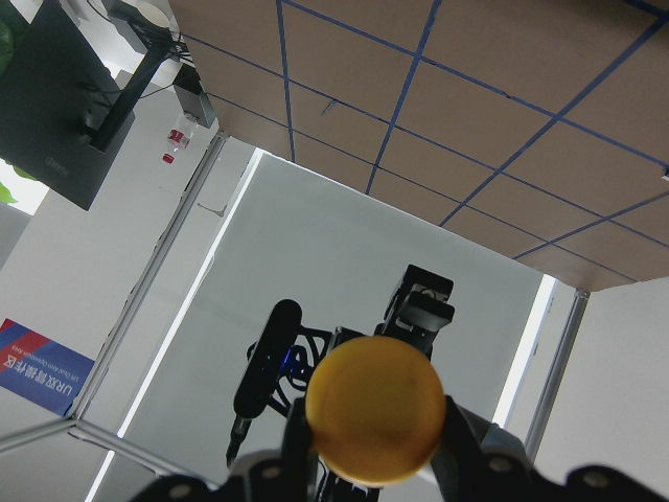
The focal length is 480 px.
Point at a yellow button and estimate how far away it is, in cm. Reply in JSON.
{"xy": [374, 392], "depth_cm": 14.5}
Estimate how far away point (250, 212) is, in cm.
254.2
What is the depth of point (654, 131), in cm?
69.4
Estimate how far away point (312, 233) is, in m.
2.53
